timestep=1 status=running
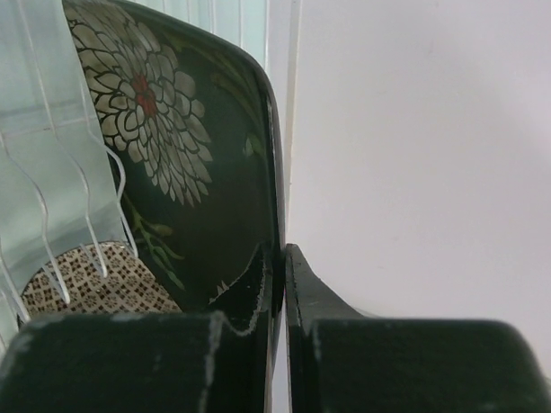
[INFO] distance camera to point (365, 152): 516 mm.
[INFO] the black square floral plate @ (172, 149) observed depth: 172 mm.
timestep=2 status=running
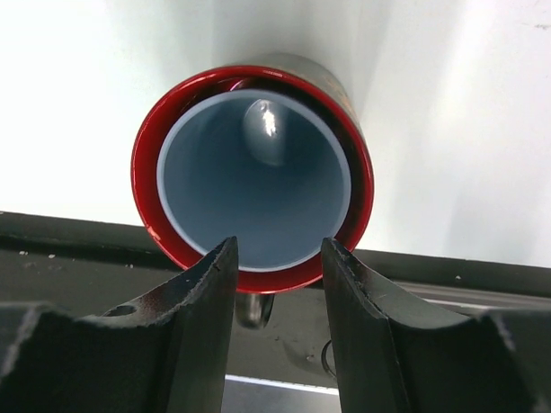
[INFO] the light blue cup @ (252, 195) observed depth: 205 mm.
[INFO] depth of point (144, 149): 145 mm.
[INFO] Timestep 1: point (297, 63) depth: 481 mm.
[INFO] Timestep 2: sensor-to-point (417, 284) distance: 279 mm.
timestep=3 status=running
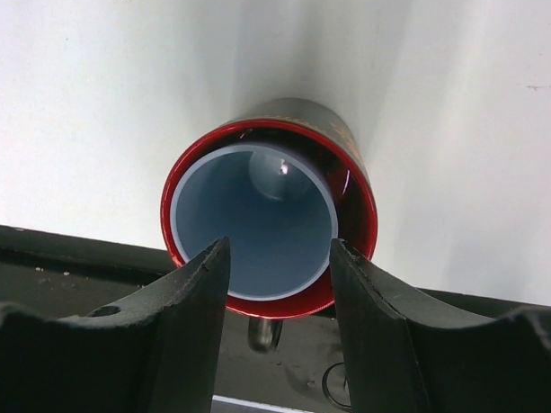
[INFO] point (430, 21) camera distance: 210 mm.
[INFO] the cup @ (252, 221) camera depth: 222 mm.
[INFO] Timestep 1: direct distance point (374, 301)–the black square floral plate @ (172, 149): 612 mm.
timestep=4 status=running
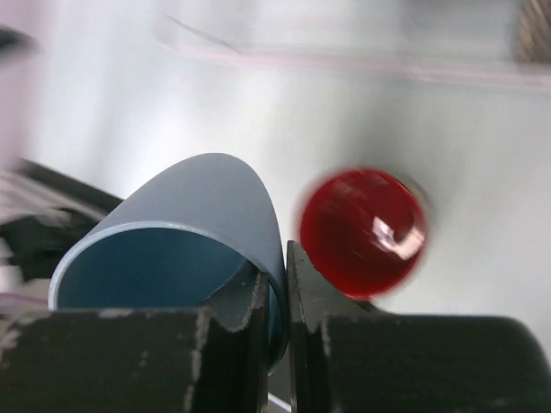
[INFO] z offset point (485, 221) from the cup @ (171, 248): 157 mm.
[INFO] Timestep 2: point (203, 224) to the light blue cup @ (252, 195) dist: 48 mm.
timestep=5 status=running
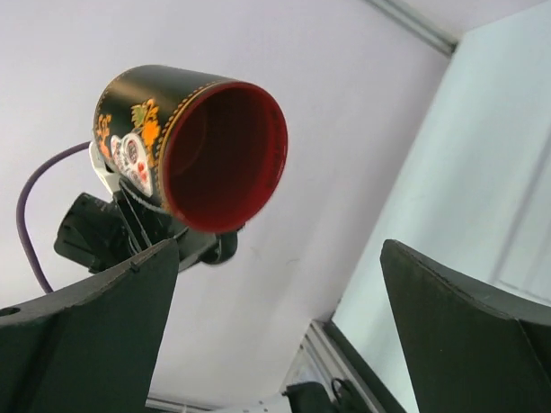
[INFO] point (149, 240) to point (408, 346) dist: 255 mm.
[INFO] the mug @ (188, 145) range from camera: 285 mm.
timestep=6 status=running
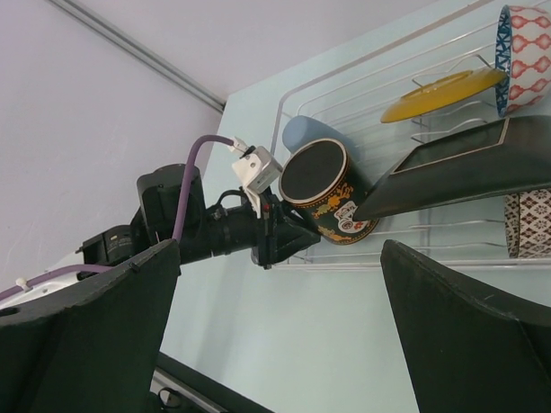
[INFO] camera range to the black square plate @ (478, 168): 284 mm.
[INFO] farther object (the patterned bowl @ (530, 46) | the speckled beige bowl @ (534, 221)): The patterned bowl.
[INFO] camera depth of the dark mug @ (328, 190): 403 mm.
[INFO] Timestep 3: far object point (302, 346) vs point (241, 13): Point (302, 346).
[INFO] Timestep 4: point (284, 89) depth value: 418 mm.
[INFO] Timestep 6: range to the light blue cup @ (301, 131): 523 mm.
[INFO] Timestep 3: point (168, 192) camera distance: 162 mm.
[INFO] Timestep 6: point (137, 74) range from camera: 899 mm.
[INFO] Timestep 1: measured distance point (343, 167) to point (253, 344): 521 mm.
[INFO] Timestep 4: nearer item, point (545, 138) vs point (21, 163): Point (545, 138).
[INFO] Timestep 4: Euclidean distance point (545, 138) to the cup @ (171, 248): 321 mm.
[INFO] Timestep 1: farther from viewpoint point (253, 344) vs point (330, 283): Point (330, 283).
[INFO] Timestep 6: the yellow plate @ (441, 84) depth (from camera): 403 mm.
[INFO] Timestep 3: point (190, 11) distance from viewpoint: 233 mm.
